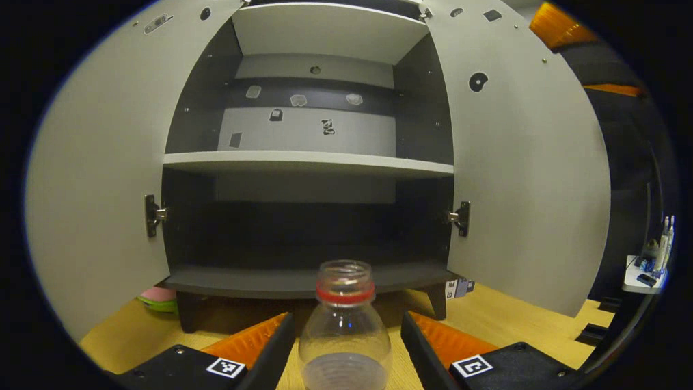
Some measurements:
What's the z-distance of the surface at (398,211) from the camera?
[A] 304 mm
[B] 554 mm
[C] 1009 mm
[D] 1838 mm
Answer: B
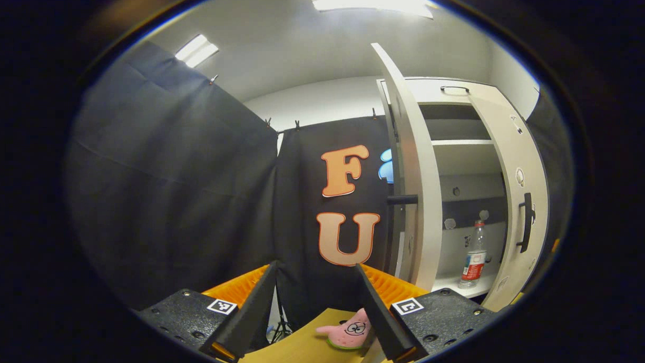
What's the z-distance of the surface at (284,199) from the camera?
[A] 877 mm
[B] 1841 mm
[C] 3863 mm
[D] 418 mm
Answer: A
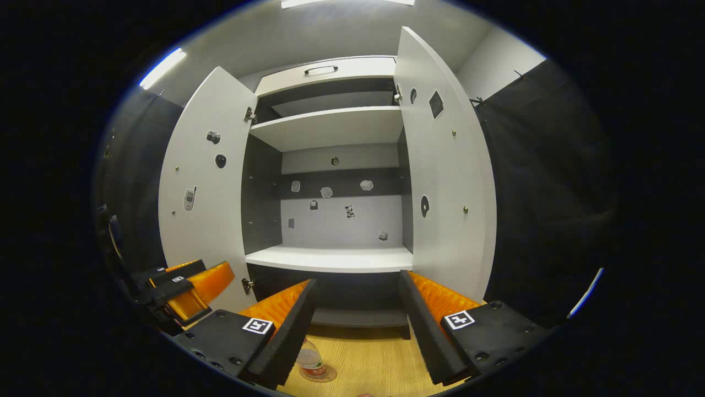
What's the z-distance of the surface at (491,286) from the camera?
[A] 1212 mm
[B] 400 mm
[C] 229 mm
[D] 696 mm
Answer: D
